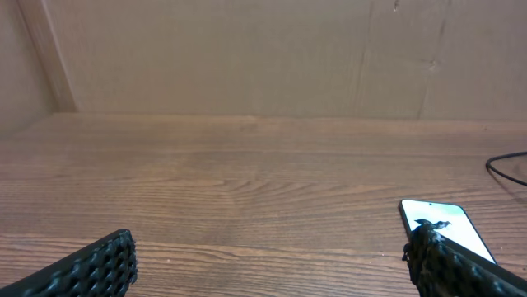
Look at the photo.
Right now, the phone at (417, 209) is 31.3 cm from the gripper tips.
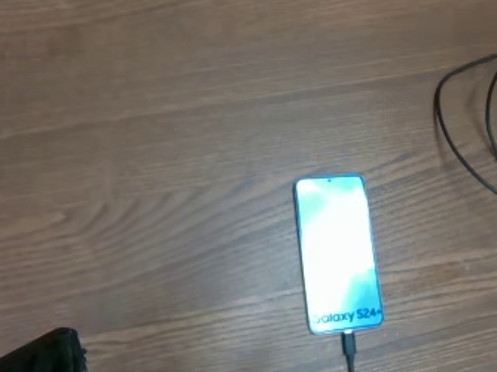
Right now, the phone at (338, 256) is 40.0 cm from the gripper tips.
